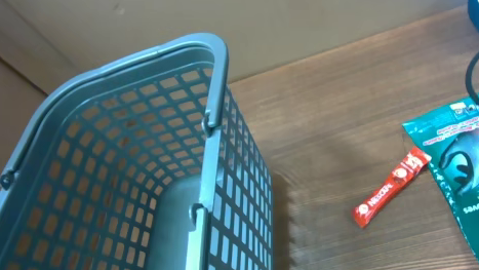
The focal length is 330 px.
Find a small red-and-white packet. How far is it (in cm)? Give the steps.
Position in the image: (404, 172)
Edges: (356, 222), (424, 152)
Apparent size = sqrt((424 - 356)^2 + (222 - 152)^2) = 98 px
Physical size: about 15.5 cm
Distance from the camera = focal length * physical size / apparent size = 330 * 15.5 / 98 = 52.2 cm
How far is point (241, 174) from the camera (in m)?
0.41
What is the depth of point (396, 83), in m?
0.63
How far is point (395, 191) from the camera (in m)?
0.51
